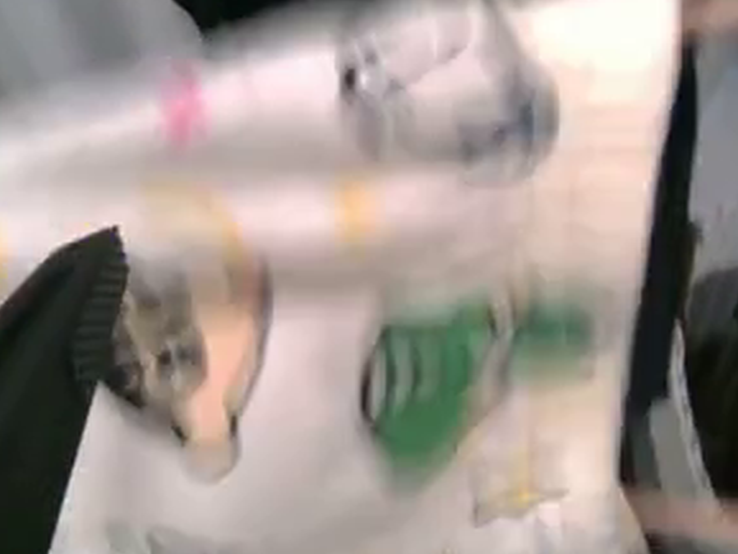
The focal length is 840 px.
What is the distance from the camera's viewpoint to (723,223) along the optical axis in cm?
101.0

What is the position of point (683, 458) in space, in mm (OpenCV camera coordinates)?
(320, 186, 838)

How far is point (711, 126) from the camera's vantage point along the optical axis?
1.659 m

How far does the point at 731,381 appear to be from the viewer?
1185mm

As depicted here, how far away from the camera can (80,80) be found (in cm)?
137.7

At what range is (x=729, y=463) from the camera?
1.184m

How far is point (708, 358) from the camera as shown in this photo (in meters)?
1.189

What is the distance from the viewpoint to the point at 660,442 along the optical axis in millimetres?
908

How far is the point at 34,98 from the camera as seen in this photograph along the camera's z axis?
136.1 centimetres

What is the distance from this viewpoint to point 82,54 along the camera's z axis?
1.344 meters
